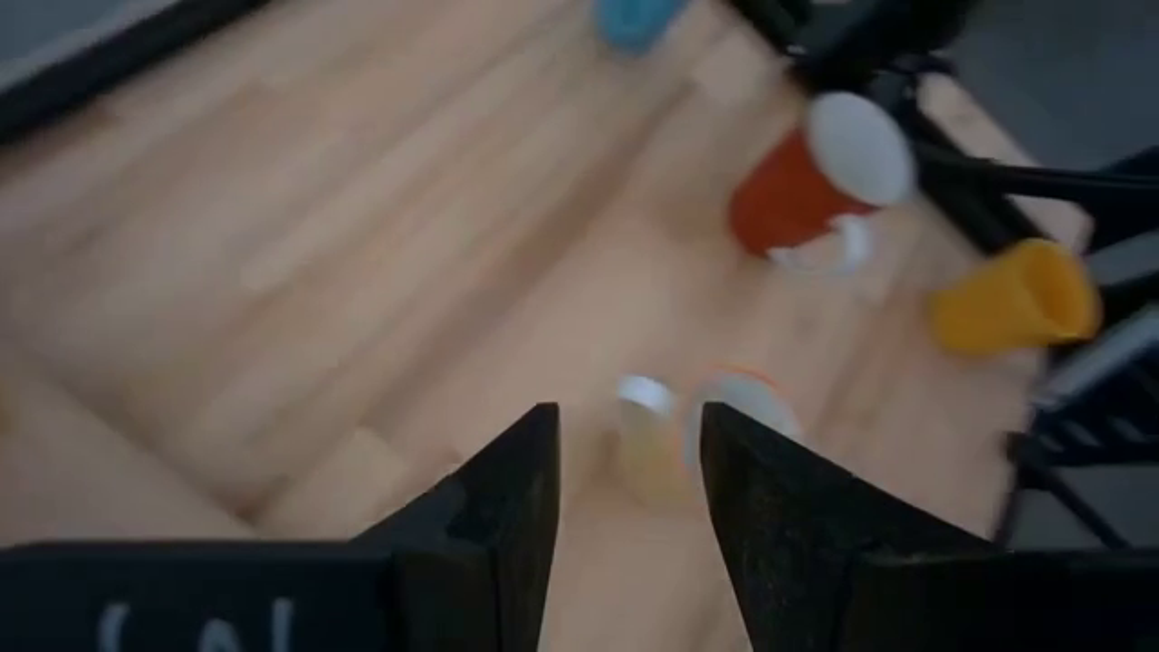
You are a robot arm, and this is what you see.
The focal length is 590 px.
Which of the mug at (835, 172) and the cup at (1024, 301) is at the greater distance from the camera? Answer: cup
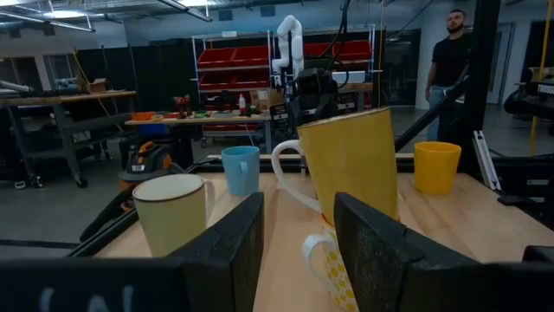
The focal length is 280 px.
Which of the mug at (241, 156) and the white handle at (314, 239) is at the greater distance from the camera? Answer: mug
